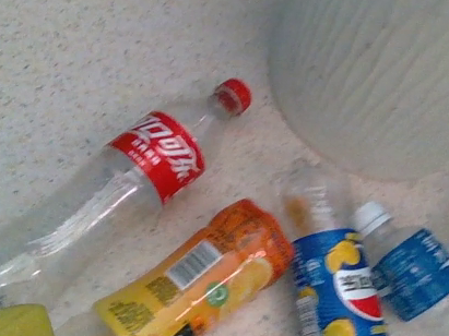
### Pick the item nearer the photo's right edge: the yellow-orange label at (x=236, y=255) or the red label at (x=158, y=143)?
the yellow-orange label

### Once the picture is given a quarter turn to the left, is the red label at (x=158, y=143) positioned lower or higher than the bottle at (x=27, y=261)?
higher

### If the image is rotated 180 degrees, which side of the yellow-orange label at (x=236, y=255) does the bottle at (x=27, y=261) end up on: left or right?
right

